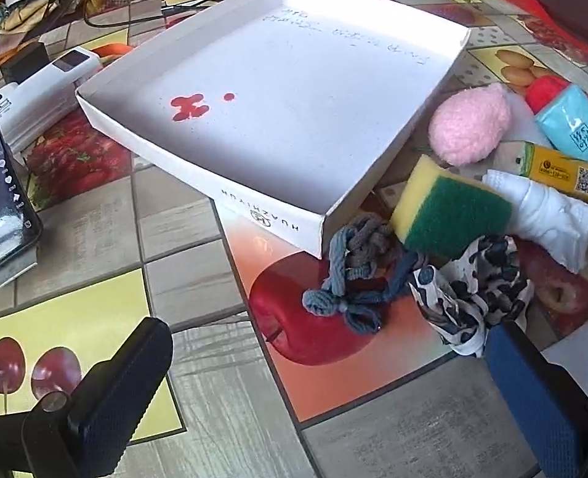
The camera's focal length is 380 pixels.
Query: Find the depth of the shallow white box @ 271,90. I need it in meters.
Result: about 0.314 m
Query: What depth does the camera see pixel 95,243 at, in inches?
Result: about 9.2 in
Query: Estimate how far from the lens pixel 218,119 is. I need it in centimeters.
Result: about 29.3 cm
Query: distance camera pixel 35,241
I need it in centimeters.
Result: about 21.7 cm
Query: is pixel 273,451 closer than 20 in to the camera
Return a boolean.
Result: true
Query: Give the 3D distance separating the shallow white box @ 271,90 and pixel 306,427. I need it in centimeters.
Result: about 26.6 cm
